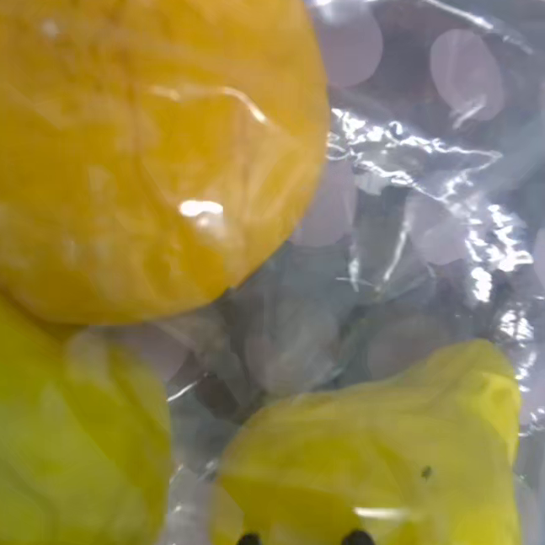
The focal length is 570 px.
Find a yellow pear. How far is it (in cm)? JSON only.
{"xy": [414, 475], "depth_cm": 10.6}
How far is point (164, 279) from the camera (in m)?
0.095
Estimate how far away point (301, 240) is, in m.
0.153
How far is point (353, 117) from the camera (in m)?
0.153
